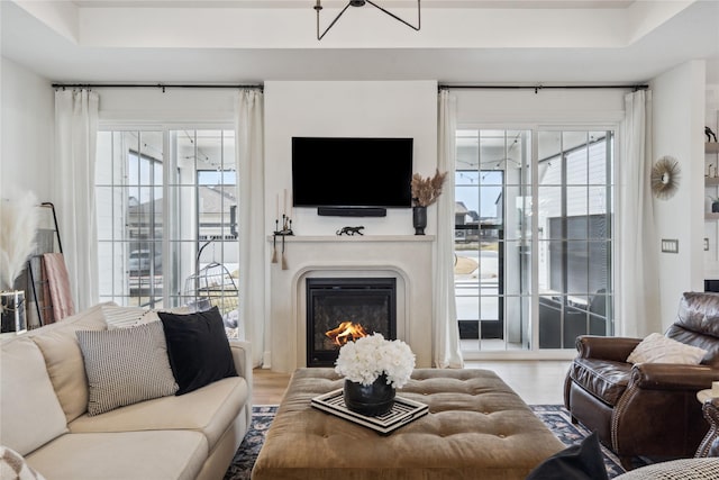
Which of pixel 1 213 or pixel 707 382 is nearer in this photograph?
pixel 707 382

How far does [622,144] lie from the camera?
4.45m

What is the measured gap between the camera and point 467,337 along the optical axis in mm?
4602

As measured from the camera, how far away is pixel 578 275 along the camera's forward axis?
460cm

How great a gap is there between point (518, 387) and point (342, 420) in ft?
7.69

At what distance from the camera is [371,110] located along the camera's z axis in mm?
4266

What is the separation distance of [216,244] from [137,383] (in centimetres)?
262

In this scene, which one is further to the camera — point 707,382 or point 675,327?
point 675,327

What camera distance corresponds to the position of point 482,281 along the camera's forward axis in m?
4.57

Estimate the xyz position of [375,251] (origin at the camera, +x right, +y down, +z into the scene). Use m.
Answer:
(0.16, 0.11, 4.15)

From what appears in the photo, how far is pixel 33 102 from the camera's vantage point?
405 centimetres

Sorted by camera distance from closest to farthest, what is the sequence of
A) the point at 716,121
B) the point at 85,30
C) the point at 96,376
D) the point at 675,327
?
the point at 96,376 → the point at 675,327 → the point at 85,30 → the point at 716,121

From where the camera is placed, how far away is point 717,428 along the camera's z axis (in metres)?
1.82

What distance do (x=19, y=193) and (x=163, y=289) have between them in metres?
1.65

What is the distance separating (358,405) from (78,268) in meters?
3.73

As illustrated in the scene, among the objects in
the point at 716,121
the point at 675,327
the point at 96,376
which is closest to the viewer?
the point at 96,376

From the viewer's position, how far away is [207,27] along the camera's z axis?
353cm

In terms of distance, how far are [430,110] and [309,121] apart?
47.3 inches

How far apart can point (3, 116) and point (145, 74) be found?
3.94ft

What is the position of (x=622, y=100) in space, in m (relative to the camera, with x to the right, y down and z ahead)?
(2.70, -1.43, 4.44)

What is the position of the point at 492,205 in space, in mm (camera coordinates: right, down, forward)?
(1409, -369, 4578)

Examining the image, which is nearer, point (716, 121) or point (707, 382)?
point (707, 382)

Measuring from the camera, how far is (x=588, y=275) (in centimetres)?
459
